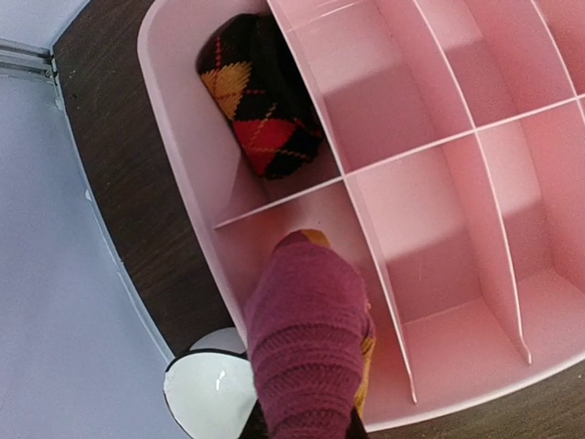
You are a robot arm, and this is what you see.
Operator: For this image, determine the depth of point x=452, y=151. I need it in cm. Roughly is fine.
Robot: 15
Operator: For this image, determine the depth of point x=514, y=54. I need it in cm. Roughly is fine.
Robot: 13
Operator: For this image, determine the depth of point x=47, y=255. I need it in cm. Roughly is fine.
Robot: 23
